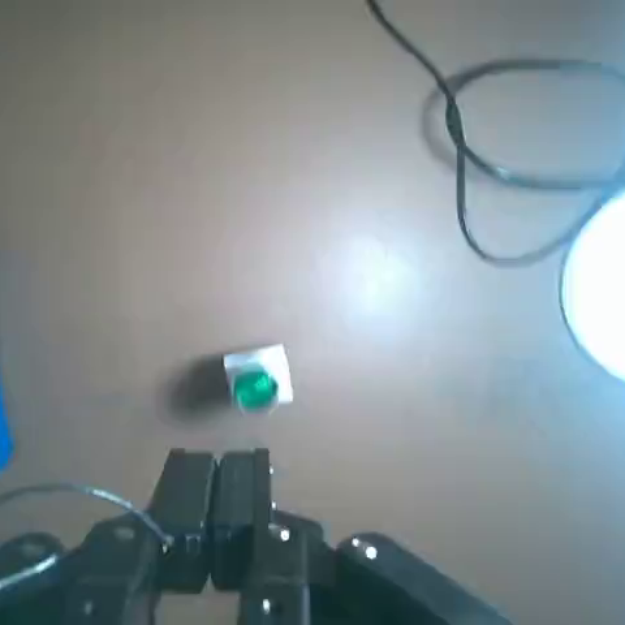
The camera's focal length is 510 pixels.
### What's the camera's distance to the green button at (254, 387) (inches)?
Roughly 10.4 in.

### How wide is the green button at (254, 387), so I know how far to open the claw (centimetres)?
Roughly 2.3 cm.

